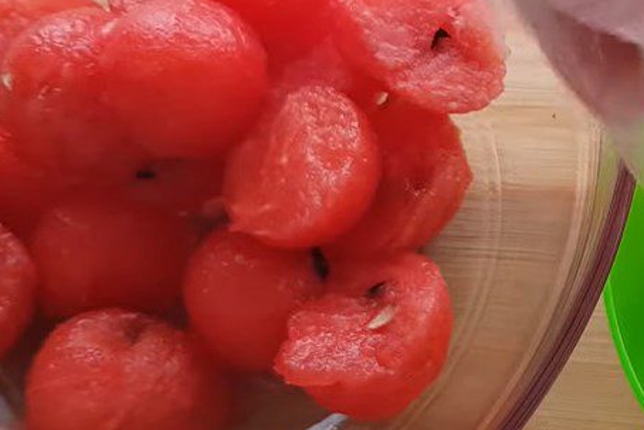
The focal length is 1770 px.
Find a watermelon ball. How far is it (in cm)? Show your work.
Pixel: (119, 398)
Edges: (26, 413), (226, 381)
Size in pixels = √((226 - 26)² + (413 - 381)²) = 203 px
Actual size ≈ 3.0 cm
Distance = focal length × actual size / size in pixels = 1770 × 3.0 / 203 = 26.2 cm
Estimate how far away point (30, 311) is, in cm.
27.5
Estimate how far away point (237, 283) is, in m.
0.263
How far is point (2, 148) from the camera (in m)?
0.276
